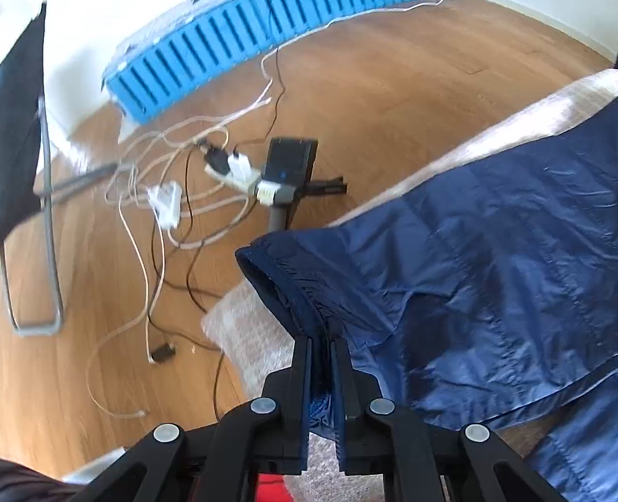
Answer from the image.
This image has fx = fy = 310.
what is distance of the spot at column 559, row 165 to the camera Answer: Depth: 17.3 cm.
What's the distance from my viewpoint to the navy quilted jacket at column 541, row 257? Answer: Approximately 14.3 cm.
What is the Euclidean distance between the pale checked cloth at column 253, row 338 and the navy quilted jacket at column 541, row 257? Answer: Somewhere around 18.6 cm.
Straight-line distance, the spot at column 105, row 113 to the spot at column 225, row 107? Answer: They're about 125.0 cm apart.
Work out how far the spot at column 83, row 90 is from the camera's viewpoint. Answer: Roughly 158.6 cm.
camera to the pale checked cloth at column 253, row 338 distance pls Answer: Estimated at 19.6 cm.
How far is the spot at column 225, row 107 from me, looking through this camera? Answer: The spot at column 225, row 107 sits about 93.5 cm away.
